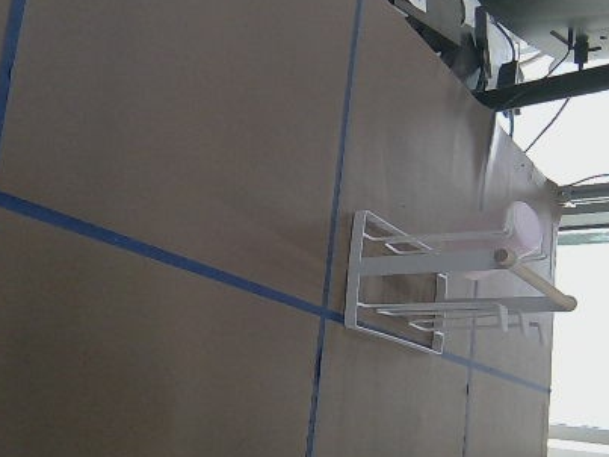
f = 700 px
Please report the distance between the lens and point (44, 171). 0.464 m
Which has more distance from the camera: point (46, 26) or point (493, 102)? Point (493, 102)
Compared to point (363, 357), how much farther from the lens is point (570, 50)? 0.457 m
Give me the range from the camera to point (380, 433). 0.813 m
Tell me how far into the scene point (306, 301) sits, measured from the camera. 0.708 m
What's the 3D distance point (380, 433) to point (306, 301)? 0.214 m
